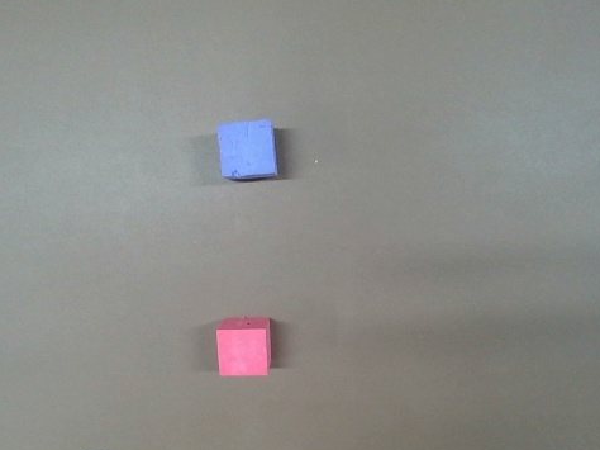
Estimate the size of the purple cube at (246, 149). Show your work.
Real span ≈ 6.1 cm
Endpoints: (244, 122), (250, 178)
Apparent span = √((250 - 244)² + (178 - 122)²) = 56 px
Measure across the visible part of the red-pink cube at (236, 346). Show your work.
Real span ≈ 6.3 cm
Endpoints: (218, 346), (270, 346)
Apparent span = 270 - 218 = 52 px
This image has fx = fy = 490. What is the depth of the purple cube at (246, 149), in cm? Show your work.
Depth = focal length · real span / apparent span = 490 · 6.1 / 56 = 53.4 cm
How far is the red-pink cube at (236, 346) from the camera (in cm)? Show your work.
Depth = focal length · real span / apparent span = 490 · 6.3 / 52 = 59.4 cm
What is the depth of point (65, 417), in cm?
68.7
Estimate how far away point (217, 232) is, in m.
0.631
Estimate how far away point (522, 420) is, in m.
0.663
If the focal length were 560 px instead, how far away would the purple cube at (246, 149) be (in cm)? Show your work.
Depth = focal length · real span / apparent span = 560 · 6.1 / 56 = 61.0 cm
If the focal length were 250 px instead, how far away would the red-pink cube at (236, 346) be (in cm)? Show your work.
Depth = focal length · real span / apparent span = 250 · 6.3 / 52 = 30.3 cm
